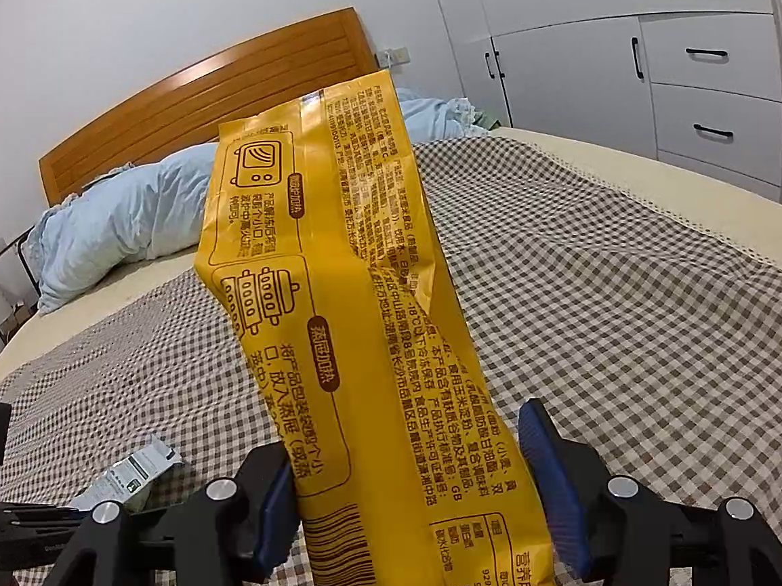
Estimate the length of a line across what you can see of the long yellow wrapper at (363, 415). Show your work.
Physical size: about 5.1 cm
Endpoints: (283, 444), (481, 373)
Apparent size = sqrt((481 - 283)^2 + (444 - 373)^2) = 210 px
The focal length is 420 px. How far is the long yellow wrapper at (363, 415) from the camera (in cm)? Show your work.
Depth = focal length * physical size / apparent size = 420 * 5.1 / 210 = 10.2 cm
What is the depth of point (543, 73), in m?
1.357
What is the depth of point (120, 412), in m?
0.394
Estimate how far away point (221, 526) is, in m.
0.064
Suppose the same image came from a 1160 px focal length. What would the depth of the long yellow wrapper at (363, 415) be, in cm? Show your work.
Depth = focal length * physical size / apparent size = 1160 * 5.1 / 210 = 28.2 cm
